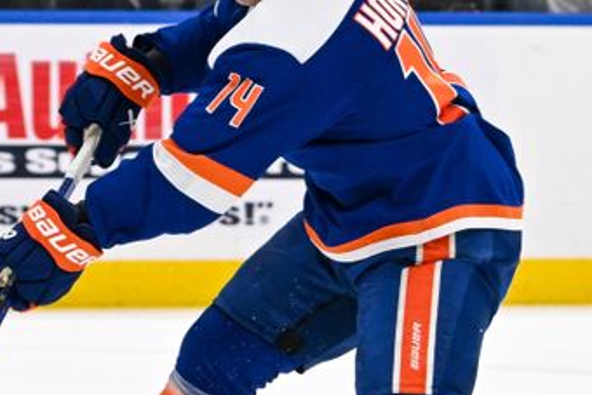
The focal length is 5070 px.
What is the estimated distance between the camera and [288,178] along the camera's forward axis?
16.7m

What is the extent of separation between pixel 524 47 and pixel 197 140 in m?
10.7

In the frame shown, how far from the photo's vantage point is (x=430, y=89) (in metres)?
6.92

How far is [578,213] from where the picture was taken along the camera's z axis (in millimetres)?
17122

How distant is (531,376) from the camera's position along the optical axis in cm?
1325

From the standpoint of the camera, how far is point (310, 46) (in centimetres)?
660

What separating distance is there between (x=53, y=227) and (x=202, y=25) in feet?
4.32

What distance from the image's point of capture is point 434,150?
691 cm

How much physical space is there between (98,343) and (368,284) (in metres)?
7.77

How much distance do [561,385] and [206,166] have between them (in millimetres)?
6473

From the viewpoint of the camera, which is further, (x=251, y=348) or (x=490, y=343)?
(x=490, y=343)

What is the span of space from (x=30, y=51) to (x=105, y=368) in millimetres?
3355

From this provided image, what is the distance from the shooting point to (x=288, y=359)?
7355 millimetres

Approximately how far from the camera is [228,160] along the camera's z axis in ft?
21.4

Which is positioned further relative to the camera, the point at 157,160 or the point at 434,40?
the point at 434,40

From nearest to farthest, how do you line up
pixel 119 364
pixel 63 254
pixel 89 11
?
pixel 63 254 < pixel 119 364 < pixel 89 11

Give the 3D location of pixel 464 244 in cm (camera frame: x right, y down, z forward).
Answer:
(23, 6, 688)

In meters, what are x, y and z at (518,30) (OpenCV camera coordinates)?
(0.75, -0.56, 17.16)

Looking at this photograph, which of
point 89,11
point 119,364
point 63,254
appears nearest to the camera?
point 63,254

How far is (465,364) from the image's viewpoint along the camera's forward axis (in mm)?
6743

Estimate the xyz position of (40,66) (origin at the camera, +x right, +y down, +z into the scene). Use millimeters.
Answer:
(-840, -430, 16696)

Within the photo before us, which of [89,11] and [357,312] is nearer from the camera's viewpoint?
[357,312]

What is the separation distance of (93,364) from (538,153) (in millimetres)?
3770
